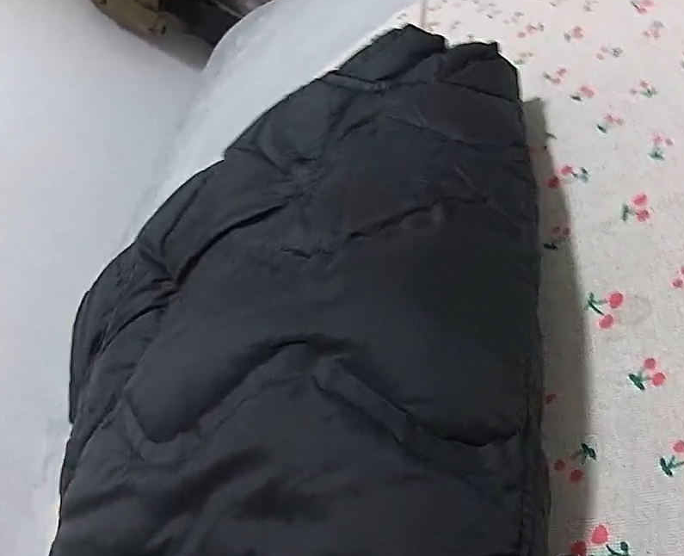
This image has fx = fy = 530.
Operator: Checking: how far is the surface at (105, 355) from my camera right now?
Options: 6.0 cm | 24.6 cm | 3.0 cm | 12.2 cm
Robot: 24.6 cm
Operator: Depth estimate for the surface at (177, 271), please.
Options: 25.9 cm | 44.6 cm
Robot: 25.9 cm
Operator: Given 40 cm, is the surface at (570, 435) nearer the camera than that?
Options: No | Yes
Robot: Yes
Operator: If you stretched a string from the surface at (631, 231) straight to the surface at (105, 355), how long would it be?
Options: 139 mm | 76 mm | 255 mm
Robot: 255 mm
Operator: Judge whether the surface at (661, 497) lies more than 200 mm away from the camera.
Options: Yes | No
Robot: No
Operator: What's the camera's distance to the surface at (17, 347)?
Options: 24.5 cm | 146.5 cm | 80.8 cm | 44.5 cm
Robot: 146.5 cm
